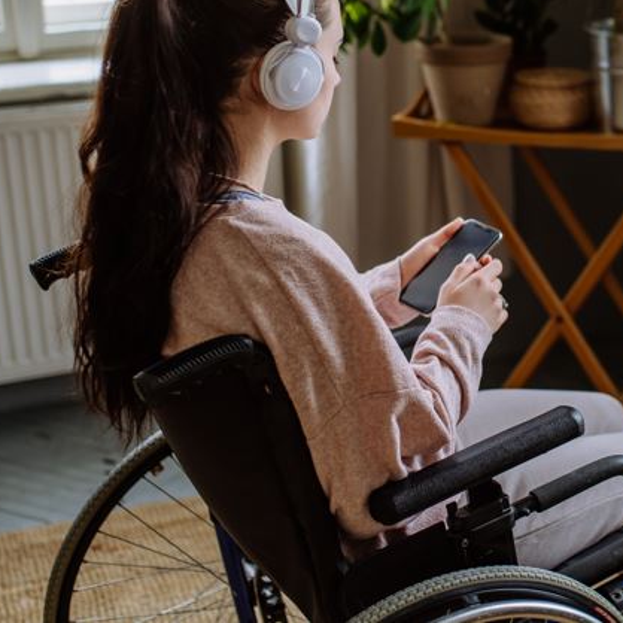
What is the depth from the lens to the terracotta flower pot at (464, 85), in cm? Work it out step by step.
Opposite edges: (418, 49), (511, 49)
Physical span parallel to the image plane: about 17.8 cm
Span in pixels = 511 - 418 = 93 px
Focal length: about 1280 px
Depth = focal length * physical span / span in pixels = 1280 * 17.8 / 93 = 245.0 cm
